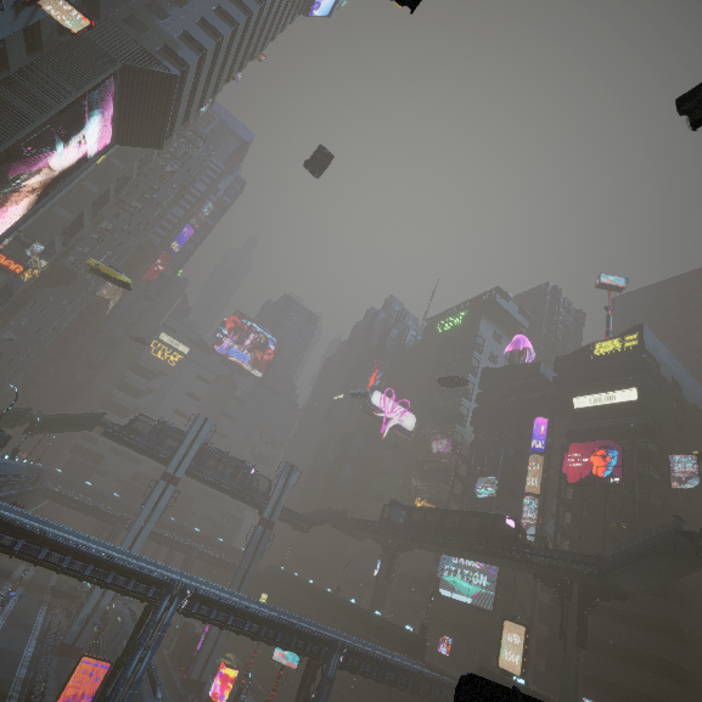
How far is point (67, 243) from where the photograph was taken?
189 ft

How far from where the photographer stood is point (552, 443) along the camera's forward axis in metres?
58.2

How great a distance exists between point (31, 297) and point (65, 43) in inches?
2109

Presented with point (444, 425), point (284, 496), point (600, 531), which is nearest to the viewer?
point (600, 531)

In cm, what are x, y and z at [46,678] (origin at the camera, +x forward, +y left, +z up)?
(3125, 2482, -2675)

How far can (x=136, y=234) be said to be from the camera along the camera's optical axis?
7517cm

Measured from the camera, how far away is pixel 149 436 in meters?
48.4

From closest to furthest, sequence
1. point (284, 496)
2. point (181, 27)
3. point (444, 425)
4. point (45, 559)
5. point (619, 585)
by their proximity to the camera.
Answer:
point (45, 559) < point (619, 585) < point (181, 27) < point (284, 496) < point (444, 425)

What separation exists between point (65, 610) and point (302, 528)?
107ft

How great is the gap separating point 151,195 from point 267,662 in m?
85.1

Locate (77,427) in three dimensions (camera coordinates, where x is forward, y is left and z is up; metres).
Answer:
(45.89, 32.64, -9.20)

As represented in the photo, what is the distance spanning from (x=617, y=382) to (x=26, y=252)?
3061 inches

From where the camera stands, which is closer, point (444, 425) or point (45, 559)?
point (45, 559)

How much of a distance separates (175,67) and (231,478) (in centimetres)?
4945

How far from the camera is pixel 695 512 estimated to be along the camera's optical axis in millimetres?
45399

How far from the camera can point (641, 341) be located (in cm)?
5068

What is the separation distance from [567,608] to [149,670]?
112ft

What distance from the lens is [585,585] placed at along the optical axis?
3408cm

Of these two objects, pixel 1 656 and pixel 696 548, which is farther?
pixel 1 656

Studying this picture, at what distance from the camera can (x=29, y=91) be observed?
26048 millimetres

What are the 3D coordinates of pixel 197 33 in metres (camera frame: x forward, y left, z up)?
(35.10, 13.84, 28.60)

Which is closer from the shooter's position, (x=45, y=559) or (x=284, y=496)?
(x=45, y=559)

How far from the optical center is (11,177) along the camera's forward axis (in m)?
32.2
